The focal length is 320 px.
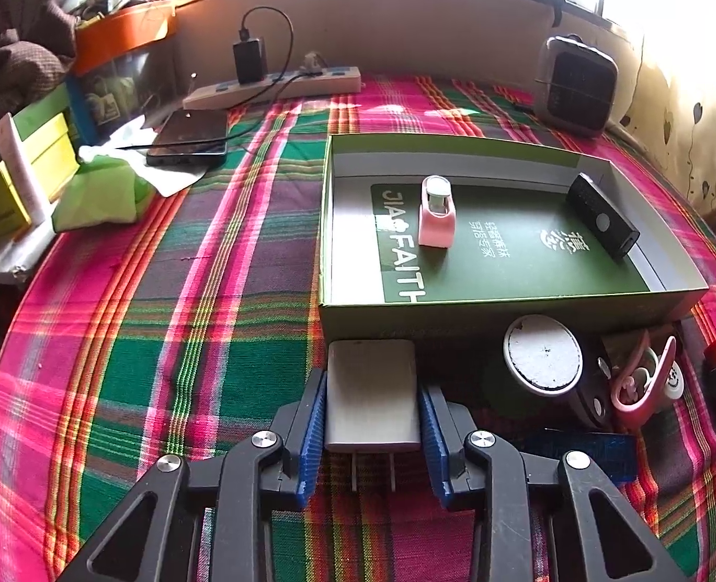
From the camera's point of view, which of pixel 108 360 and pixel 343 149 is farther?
pixel 343 149

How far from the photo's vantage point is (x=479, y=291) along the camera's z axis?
15.6 centimetres

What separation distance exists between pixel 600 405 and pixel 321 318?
122 millimetres

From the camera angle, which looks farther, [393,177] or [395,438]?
[393,177]

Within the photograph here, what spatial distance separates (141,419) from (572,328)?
0.203 m

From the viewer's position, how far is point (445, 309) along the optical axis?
0.111 meters

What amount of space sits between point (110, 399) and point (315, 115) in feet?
1.062

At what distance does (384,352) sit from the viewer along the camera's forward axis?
0.116 meters

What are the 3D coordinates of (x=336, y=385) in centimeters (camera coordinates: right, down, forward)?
(-0.7, 3.2, 10.6)

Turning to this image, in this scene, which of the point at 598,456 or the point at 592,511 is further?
the point at 598,456

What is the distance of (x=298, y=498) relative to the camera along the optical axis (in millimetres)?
64

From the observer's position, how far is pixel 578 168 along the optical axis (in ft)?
0.690

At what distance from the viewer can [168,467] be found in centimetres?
6.1

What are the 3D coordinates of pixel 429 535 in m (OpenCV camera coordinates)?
(0.025, 0.087, 0.089)

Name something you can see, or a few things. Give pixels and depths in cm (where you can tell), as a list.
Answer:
- small heater (577,86): 28.1 cm
- phone (190,138): 25.2 cm
- pink holder (437,212): 17.1 cm
- power strip (271,89): 36.2 cm
- pink clip (643,384)
- white charger plug (372,395): 10.4 cm

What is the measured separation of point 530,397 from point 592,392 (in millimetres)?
30

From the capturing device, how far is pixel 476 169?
216 mm

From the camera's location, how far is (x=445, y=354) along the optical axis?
13.4cm
